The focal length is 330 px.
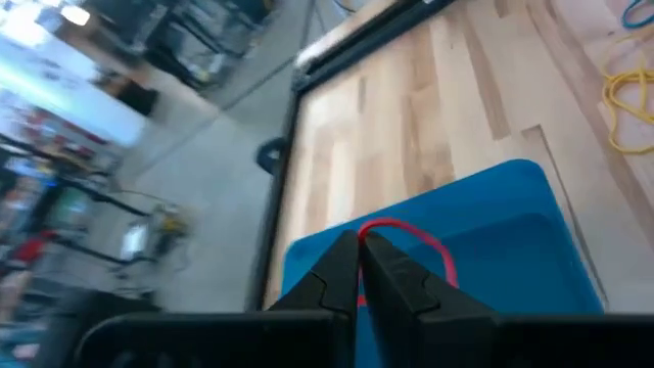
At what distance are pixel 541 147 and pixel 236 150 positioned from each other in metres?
2.94

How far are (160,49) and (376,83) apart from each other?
4286 mm

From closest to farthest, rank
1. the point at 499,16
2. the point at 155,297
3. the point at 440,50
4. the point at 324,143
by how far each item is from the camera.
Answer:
the point at 499,16, the point at 440,50, the point at 324,143, the point at 155,297

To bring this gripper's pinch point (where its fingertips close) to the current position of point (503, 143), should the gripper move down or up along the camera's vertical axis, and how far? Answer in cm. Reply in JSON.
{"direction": "up", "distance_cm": 6.2}

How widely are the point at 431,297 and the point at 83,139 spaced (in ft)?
18.62

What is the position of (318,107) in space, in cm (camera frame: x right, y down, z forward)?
(-2.1, -14.5, 60.6)

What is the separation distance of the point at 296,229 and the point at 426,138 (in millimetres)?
218

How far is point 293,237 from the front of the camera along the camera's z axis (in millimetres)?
473

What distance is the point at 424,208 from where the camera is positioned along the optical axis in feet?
0.95

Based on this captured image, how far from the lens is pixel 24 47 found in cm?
394.0

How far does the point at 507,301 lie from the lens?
25.9 centimetres

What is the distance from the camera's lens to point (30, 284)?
282.0cm

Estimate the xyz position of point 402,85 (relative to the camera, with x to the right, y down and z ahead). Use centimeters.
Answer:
(10.5, -14.7, 47.8)

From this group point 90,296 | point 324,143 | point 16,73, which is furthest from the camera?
point 16,73

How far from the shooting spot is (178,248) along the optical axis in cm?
285.4

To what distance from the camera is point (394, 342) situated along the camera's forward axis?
70 millimetres

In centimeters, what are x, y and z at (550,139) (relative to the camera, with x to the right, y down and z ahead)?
(20.1, -4.3, 29.8)

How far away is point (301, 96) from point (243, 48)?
13.314 ft

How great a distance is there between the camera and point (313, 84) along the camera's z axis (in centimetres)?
64.6

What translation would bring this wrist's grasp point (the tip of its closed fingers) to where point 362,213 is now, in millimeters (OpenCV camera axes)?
(30, 13, 299)

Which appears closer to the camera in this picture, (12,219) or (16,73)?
(12,219)

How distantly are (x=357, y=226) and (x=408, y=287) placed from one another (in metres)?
0.26

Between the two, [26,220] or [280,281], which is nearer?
[280,281]

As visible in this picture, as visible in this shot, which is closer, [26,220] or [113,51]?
[26,220]

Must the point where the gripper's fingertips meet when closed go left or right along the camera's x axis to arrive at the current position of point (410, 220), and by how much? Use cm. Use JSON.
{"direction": "right", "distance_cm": 6.4}

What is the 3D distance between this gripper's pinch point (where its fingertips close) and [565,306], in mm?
211

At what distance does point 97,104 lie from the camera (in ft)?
14.83
